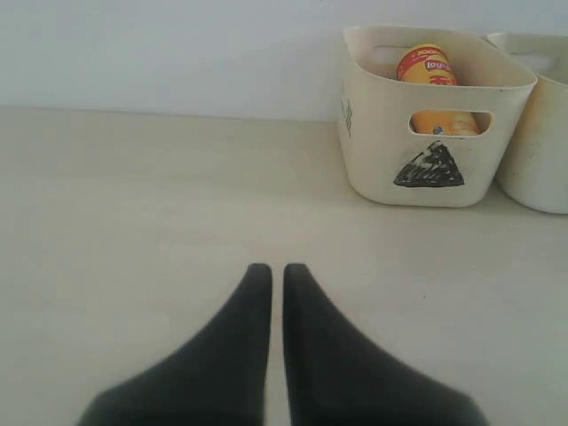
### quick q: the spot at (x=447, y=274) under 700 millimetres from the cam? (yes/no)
yes

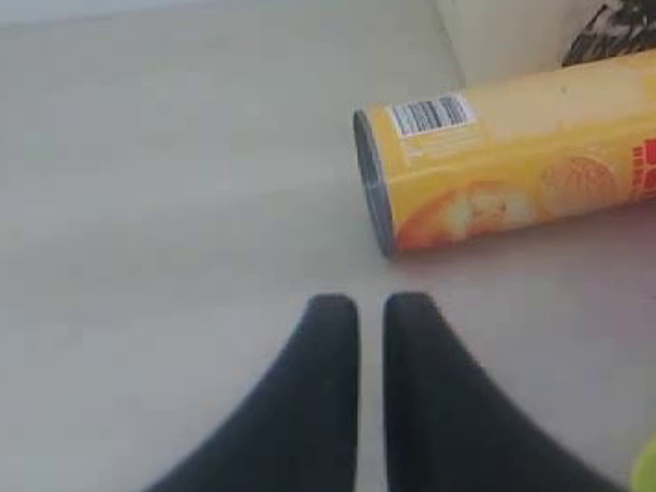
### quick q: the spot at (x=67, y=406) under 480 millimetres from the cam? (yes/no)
yes

